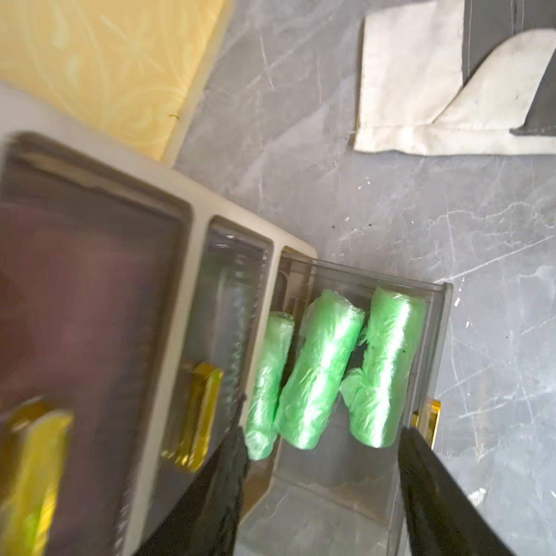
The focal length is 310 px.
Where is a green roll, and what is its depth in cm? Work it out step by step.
Pixel: (335, 319)
Endpoints: (289, 441), (342, 296)
Size in pixels = sqrt((342 - 289)^2 + (441 - 296)^2) = 154 px
Actual size ≈ 10.7 cm
Distance = focal length * actual size / size in pixels = 310 * 10.7 / 154 = 21.5 cm
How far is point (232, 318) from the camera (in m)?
0.177
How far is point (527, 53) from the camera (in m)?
0.237
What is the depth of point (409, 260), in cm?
25.8
